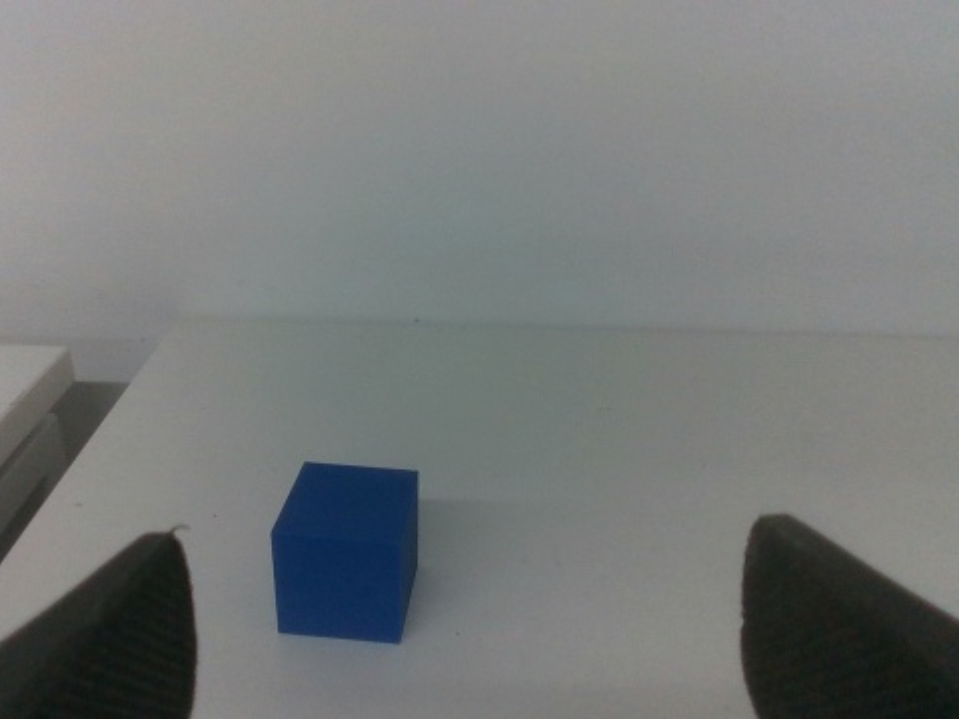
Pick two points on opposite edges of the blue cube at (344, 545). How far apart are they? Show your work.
Physical size ≈ 6.8 cm
Opposite edges: (337, 636), (351, 466)
Size in pixels = √((351 - 337)² + (636 - 466)²) = 171 px
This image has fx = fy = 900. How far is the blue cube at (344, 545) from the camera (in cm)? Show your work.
Depth = focal length · physical size / size in pixels = 900 · 6.8 / 171 = 35.8 cm
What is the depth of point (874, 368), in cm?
59.1
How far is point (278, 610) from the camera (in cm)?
36.2
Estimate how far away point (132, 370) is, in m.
0.679
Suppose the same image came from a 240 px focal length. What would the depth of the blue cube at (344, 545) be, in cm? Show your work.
Depth = focal length · physical size / size in pixels = 240 · 6.8 / 171 = 9.5 cm
